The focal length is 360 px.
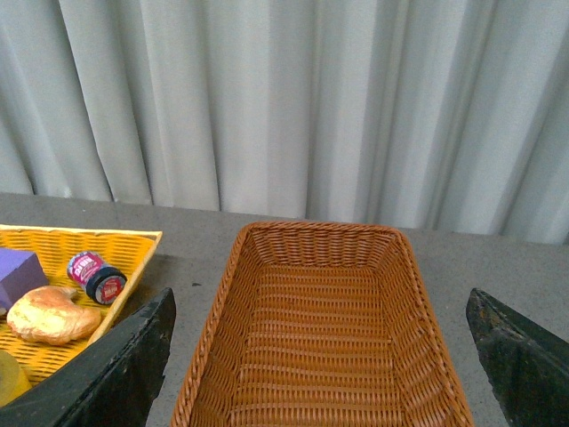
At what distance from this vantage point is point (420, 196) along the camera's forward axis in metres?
0.63

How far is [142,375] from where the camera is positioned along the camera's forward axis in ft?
0.26

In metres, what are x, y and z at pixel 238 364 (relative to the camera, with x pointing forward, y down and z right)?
(0.383, 0.159, -0.050)

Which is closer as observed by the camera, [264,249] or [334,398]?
[334,398]

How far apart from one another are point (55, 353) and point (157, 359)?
0.41 metres

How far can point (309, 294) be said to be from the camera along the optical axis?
0.48 m

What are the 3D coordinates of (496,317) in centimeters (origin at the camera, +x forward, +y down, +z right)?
(8.7, 2.5, 5.2)

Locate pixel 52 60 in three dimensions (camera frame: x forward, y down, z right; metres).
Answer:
(0.574, -0.257, -0.382)

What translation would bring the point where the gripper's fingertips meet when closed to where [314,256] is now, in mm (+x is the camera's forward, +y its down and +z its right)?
(436, 36, 36)

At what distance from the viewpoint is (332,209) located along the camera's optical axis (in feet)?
2.24

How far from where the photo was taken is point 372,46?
51.5 centimetres

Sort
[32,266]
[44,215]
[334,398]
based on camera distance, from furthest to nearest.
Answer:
[44,215]
[32,266]
[334,398]

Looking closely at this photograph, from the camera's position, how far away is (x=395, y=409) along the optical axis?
0.34 meters

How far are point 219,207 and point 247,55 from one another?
29.6cm

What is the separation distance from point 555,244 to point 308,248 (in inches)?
17.77

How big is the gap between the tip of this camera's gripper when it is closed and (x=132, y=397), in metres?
0.05

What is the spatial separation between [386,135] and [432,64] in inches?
5.31

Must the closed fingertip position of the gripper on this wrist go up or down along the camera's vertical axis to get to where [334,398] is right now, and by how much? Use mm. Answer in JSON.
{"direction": "down", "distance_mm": 159}

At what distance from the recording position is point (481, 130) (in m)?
0.58

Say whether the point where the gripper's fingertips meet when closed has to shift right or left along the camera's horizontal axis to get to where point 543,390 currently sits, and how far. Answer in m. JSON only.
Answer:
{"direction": "right", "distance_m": 0.046}

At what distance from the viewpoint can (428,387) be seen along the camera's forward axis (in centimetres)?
33.0

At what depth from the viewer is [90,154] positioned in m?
0.67

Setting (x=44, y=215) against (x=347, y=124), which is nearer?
(x=347, y=124)

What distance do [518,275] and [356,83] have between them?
0.39m

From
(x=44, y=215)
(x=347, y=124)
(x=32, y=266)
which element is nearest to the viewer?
(x=32, y=266)

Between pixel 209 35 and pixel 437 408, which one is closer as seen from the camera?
pixel 437 408

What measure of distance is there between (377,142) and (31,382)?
23.04 inches
